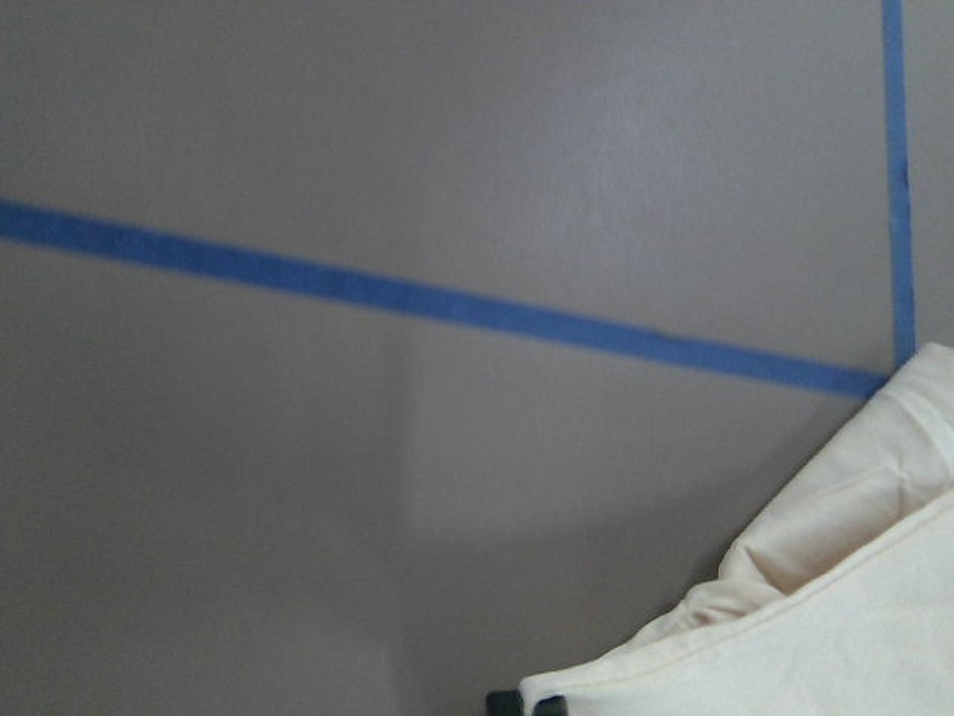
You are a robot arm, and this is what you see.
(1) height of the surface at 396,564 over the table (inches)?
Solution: 0.0 in
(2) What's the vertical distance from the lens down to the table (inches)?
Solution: 7.9 in
